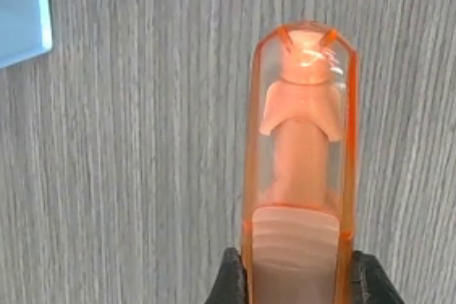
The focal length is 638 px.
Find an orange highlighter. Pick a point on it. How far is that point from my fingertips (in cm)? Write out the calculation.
Where the fingertips would meet: pixel (310, 264), depth ≈ 14.9 cm
Orange highlighter: pixel (299, 201), depth ≈ 12.9 cm
Ahead = object depth - fingertip depth = 12.9 - 14.9 = -2.0 cm
Right of the fingertips ≈ -0.2 cm
Down from the fingertips ≈ -1.5 cm
Distance = √(ahead² + right² + down²) = √((-2.0)² + (-0.2)² + (-1.5)²) = 2.5 cm
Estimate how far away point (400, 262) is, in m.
0.23
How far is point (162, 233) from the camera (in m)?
0.26
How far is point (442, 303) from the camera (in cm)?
22.9
